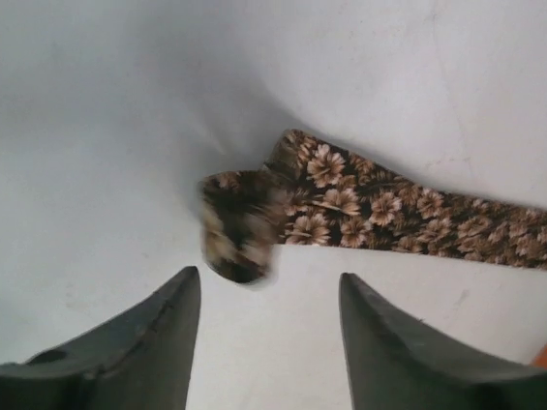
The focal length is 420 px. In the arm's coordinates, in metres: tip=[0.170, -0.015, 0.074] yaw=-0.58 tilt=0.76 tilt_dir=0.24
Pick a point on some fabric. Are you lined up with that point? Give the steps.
Fabric: at (322, 198)
Going straight down, the gripper lands at: (216, 243)
Error right in the image ≈ 0.075 m
Error up in the image ≈ 0.005 m
Image right, in the arm's axes = (cos(yaw), sin(yaw)) = (cos(-0.58), sin(-0.58)) = (0.836, -0.548)
Image up, in the arm's axes = (-sin(yaw), cos(yaw)) = (0.548, 0.836)
Move = error right × image right + error up × image up = 0.075 × (0.836, -0.548) + 0.005 × (0.548, 0.836) = (0.065, -0.037) m
New position = tip + move = (0.170, -0.015) + (0.065, -0.037) = (0.235, -0.052) m
Distance to move = √(0.065² + (-0.037)²) = 0.075 m
Lined up (within 0.02 m)? 0.075 ≥ 0.02, so no
